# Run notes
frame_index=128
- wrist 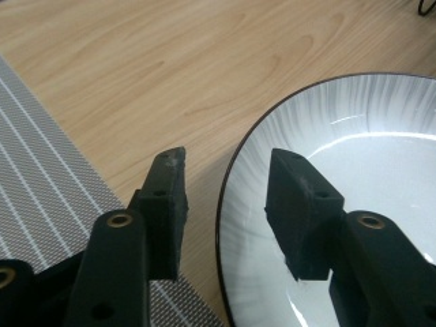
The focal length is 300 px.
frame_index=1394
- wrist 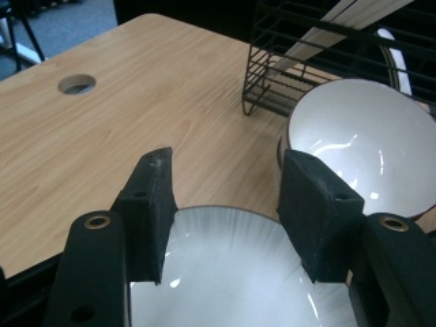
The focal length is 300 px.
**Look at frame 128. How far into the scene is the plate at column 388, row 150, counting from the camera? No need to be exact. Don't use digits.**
One hundred ninety-four millimetres.

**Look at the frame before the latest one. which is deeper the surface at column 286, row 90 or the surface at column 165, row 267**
The surface at column 286, row 90.

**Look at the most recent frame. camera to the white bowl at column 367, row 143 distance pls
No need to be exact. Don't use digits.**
Two hundred thirty millimetres.

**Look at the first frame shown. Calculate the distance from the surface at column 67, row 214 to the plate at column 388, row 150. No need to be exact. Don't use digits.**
Two hundred one millimetres.

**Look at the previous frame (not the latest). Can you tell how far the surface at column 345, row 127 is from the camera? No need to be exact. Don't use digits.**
One hundred ninety-six millimetres.

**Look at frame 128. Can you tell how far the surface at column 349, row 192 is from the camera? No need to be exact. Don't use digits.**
One hundred seventy-nine millimetres.

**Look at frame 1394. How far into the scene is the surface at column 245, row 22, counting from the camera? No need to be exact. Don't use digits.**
One thousand three hundred six millimetres.

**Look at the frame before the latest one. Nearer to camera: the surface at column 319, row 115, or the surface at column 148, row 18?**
The surface at column 319, row 115.

